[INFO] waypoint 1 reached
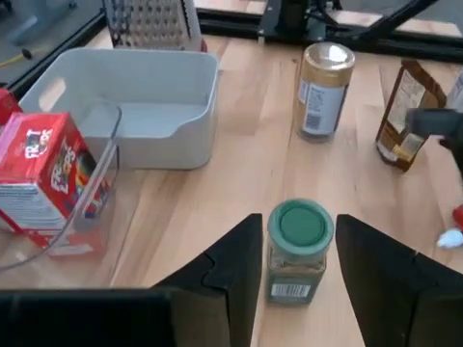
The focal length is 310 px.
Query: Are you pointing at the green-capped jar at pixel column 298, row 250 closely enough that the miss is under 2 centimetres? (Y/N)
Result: N.
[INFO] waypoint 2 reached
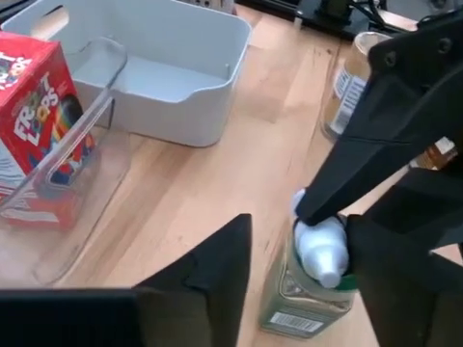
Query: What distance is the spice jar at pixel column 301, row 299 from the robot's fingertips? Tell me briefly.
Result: 7.2 centimetres from the fingertips.
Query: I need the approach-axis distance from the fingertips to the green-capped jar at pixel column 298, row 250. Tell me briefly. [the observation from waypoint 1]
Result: Approx. 7.5 centimetres.
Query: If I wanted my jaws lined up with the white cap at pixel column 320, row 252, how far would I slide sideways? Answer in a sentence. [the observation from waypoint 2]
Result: That's 0.5 centimetres right.
